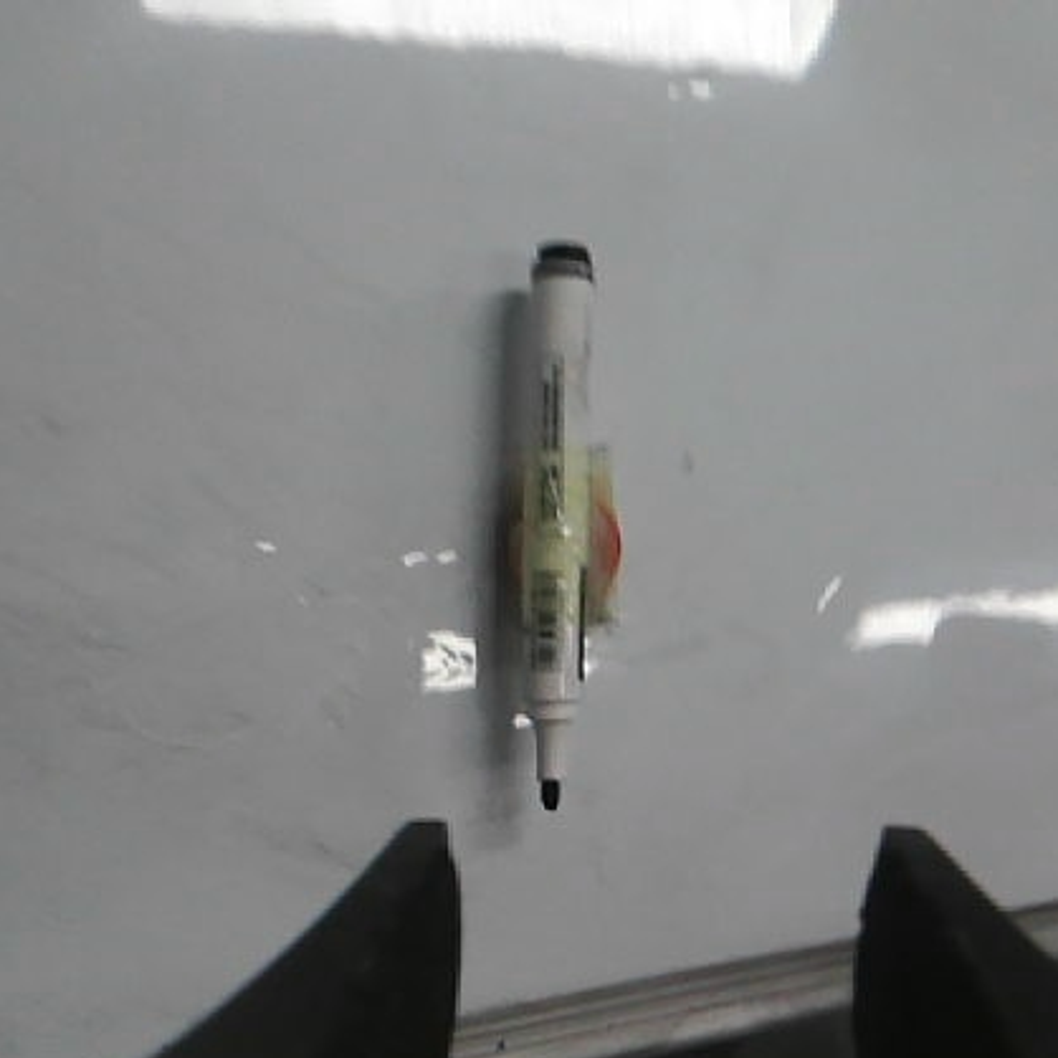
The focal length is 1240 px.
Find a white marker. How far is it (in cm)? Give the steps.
Pixel: (558, 504)
Edge pixels: (556, 244), (556, 803)
Size in the image = 803 - 244 = 559 px
Real size ≈ 13.6 cm
Distance = focal length × real size / size in the image = 1240 × 13.6 / 559 = 30.2 cm
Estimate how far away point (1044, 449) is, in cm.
37.8
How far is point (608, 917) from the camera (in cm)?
31.3
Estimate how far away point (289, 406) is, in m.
0.282
